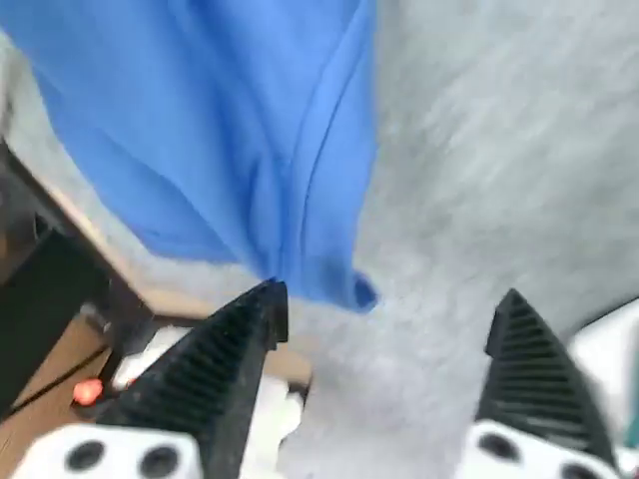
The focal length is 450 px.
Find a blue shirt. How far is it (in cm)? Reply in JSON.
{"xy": [221, 120], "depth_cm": 17.4}
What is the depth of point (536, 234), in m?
0.199
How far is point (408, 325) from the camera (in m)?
0.238
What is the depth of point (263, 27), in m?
0.156
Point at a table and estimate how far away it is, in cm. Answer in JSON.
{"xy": [479, 150], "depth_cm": 17.9}
